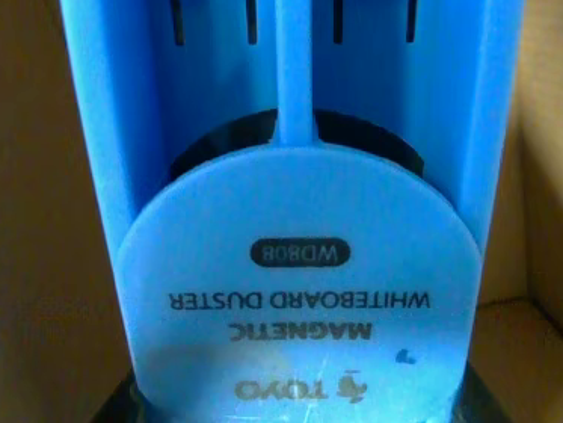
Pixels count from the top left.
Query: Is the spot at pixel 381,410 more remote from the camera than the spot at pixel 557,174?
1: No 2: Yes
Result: 1
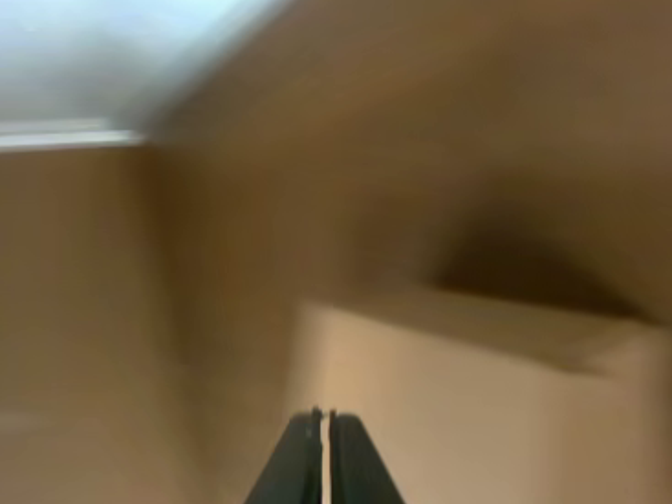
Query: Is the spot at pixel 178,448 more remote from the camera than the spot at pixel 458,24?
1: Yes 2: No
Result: 1
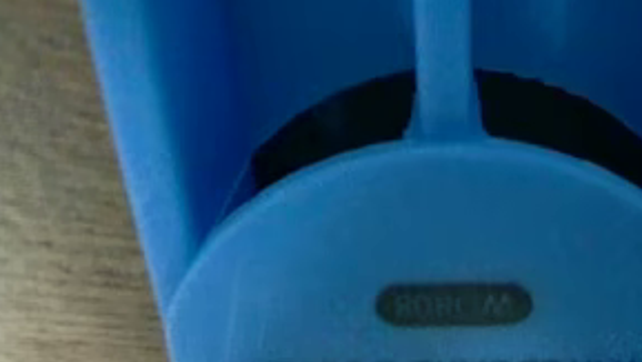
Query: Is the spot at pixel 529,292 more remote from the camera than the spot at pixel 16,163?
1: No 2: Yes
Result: 1
